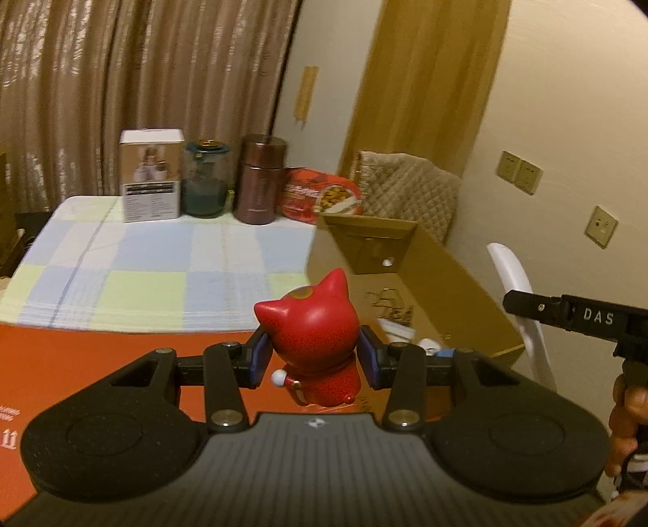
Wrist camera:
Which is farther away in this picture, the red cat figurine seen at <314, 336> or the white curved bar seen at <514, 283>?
The white curved bar
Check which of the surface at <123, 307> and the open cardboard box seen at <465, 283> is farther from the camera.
The open cardboard box seen at <465, 283>
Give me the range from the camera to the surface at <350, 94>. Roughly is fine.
76 centimetres
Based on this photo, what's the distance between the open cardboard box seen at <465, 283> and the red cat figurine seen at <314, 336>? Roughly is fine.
41 centimetres
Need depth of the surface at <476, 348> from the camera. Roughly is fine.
42 centimetres
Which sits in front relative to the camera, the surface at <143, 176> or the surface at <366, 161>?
The surface at <143, 176>
